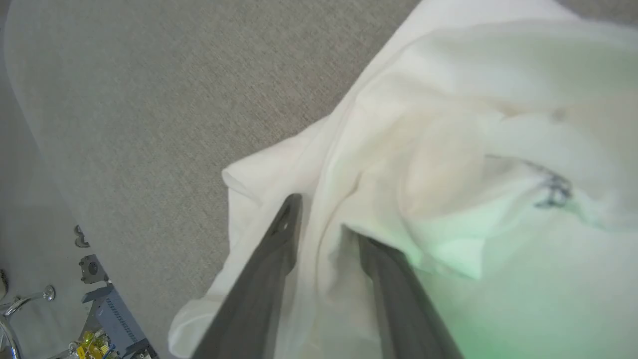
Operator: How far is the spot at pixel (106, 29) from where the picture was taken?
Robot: 16.5 centimetres
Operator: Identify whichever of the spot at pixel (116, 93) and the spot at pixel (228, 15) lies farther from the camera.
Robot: the spot at pixel (116, 93)
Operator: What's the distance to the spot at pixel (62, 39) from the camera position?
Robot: 18.1 centimetres
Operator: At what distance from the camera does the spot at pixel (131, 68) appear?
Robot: 15.7 centimetres
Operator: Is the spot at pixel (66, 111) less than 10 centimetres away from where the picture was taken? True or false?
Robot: false
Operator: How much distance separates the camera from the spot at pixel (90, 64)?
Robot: 17.0 centimetres
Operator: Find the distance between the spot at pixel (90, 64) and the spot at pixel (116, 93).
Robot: 3.9 centimetres
